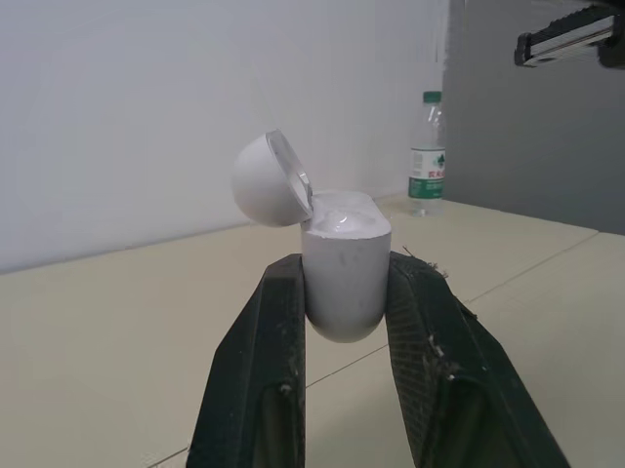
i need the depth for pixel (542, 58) Along the camera's viewing axis, pixel (542, 58) is 15 cm out.
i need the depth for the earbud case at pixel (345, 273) Along the camera's viewing axis, the earbud case at pixel (345, 273) is 8 cm out.
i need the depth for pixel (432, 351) Along the camera's viewing axis, pixel (432, 351) is 6 cm out.
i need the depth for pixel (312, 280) Along the camera's viewing axis, pixel (312, 280) is 9 cm out.
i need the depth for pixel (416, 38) Along the camera's viewing axis, pixel (416, 38) is 79 cm out.
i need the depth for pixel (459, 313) Along the camera's viewing axis, pixel (459, 313) is 7 cm out.
